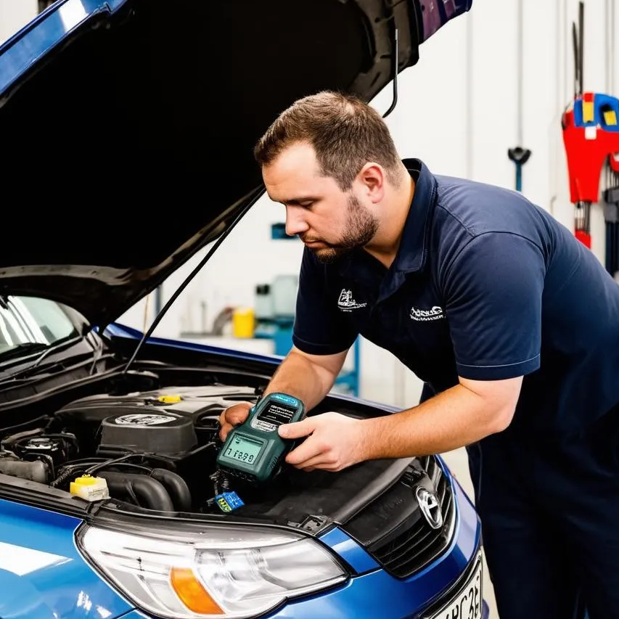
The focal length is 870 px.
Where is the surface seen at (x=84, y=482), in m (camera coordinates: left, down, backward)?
(0.40, 0.31, -1.53)

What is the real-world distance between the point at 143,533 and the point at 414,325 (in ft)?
2.02

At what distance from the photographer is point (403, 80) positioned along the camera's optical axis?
17.4 feet

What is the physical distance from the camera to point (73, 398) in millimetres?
2149

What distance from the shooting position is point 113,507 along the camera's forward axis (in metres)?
1.42

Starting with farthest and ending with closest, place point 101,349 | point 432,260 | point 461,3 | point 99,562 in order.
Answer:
point 101,349 > point 461,3 > point 432,260 > point 99,562

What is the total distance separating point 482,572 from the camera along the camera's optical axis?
1.81 metres

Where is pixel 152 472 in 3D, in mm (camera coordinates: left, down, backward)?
(300, 313, -1665)

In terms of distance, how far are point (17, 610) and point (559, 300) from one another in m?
1.05

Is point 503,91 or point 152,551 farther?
point 503,91

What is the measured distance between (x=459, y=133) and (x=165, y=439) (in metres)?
3.88

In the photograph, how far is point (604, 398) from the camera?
166cm

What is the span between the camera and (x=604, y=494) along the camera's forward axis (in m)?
1.71

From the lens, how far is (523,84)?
5122 mm

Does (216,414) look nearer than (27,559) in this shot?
No

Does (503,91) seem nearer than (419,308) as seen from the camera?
No

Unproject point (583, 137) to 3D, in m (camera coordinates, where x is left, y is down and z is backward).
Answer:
(-1.53, -0.96, -4.87)

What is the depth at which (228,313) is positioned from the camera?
5.53 metres

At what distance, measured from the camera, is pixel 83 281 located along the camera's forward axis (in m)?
2.19

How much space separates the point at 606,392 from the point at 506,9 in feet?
13.1

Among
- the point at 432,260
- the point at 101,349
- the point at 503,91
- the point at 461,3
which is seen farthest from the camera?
the point at 503,91

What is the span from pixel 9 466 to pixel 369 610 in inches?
28.3

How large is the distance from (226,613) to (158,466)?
0.51 m
